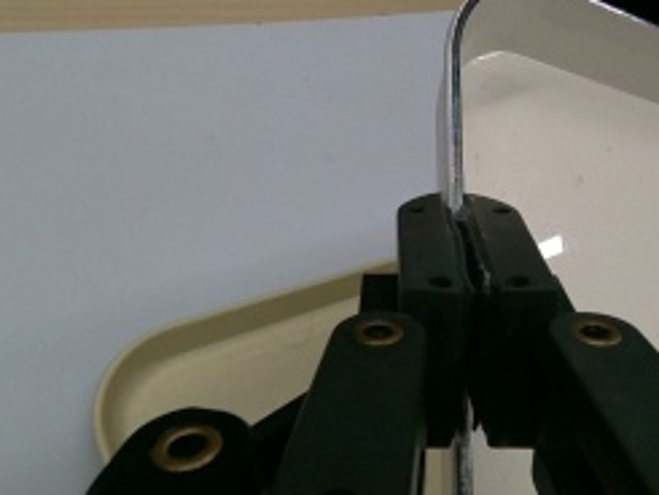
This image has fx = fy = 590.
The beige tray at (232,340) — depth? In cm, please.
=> Roughly 24 cm.
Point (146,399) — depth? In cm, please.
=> Roughly 21 cm.
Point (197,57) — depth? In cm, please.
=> Roughly 37 cm.
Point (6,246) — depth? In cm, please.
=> Roughly 25 cm.
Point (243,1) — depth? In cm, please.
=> Roughly 46 cm.
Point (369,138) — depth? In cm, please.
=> Roughly 35 cm.
